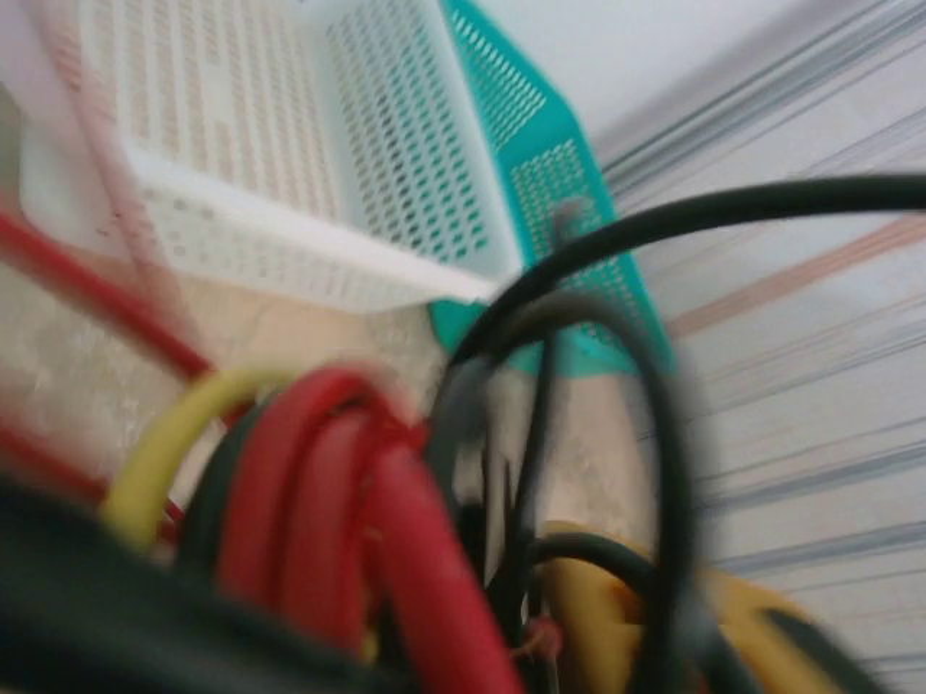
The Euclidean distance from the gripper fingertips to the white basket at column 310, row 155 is 35.8 cm.
